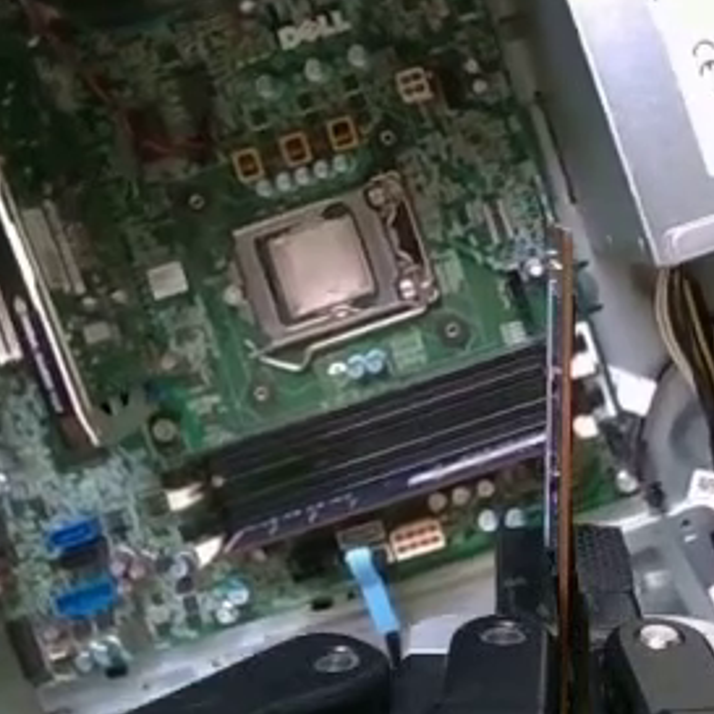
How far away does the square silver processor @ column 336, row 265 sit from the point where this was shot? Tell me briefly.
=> Estimated at 379 mm.
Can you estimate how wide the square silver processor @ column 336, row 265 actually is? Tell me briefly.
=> Around 67 mm across.
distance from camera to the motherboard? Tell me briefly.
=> Its depth is about 384 mm.
